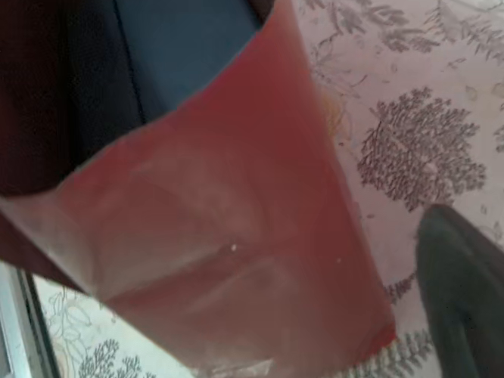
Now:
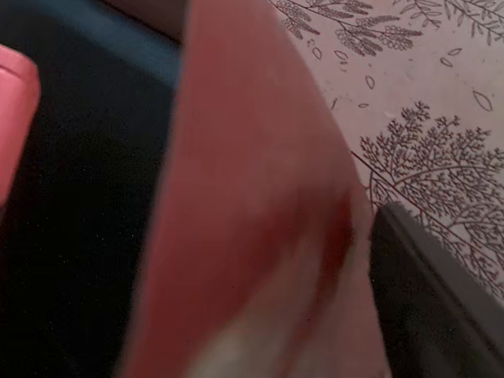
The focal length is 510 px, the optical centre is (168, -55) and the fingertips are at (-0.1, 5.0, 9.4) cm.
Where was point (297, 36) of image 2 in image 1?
[349, 31]
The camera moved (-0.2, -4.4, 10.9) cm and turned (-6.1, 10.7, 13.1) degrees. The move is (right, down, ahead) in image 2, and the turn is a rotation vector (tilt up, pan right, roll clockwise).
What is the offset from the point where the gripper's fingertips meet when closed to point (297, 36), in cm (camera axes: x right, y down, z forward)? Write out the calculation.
In image 1: (349, 31)
Lens distortion: small
Corrected for the turn = (349, 31) rotated by (6.1, -10.7, -13.1) degrees = (255, -57)
Parallax in y = -57 − 36 = -93 px
Pixels from centre = -57 − (-55) = -2 px
Depth = (focal length × move down − pixels from centre × move ahead) ÷ parallax = (510 × (-4.4) − (-2) × 10.9) ÷ (-93) = (-2244 − (-21.8)) ÷ (-93) = -2222.2 ÷ (-93) = 23.9 cm
Right of the camera ≈ 6.0 cm
Down from the camera ≈ 4.0 cm
Offset = (right, down, depth) − fingertips = (6.0, 4.0, 23.9) − (-0.1, 5.0, 9.4) = (6.1, -1.0, 14.5) cm
Between the fingers? no
